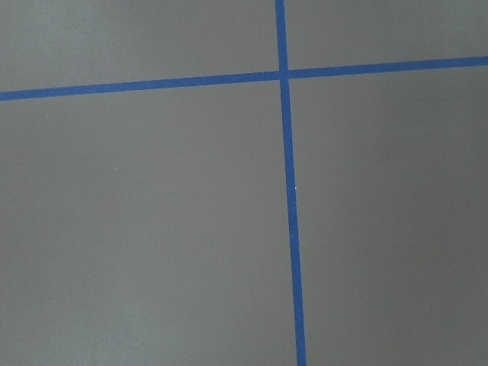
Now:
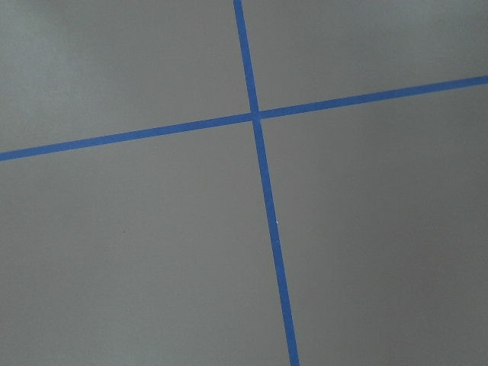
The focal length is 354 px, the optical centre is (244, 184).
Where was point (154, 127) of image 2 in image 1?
[176, 78]
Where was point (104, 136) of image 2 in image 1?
[124, 83]
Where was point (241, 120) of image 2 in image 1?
[268, 77]
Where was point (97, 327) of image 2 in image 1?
[105, 275]
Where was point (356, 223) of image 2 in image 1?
[377, 196]
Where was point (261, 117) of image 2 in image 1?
[289, 76]
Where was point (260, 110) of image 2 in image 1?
[289, 68]
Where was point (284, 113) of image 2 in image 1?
[314, 75]
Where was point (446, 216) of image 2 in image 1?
[471, 198]
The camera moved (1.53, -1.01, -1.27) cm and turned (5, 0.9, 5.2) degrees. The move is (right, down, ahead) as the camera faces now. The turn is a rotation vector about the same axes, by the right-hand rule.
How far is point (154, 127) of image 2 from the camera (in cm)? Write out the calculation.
In image 1: (176, 78)
Lens distortion: small
Corrected for the turn = (176, 78) rotated by (-5, -0.9, -5.2) degrees = (164, 117)
Parallax in x = 164 - 154 = 10 px
Pixels from centre = 164 - 244 = -80 px
Depth = (focal length * move right - pixels from centre * move ahead) / parallax = (354 * 1.53 - (-80) * (-1.27)) / 10 = (541.62 - 101.6) / 10 = 440.02 / 10 = 44.0 cm
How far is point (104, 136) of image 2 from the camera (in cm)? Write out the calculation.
In image 1: (124, 83)
Lens distortion: small
Corrected for the turn = (124, 83) rotated by (-5, -0.9, -5.2) degrees = (113, 126)
Parallax in y = 126 - 136 = -10 px
Pixels from centre = 126 - 184 = -58 px
Depth = (focal length * move down - pixels from centre * move ahead) / parallax = (354 * (-1.01) - (-58) * (-1.27)) / (-10) = (-357.54 - 73.66) / (-10) = -431.2 / (-10) = 43.1 cm
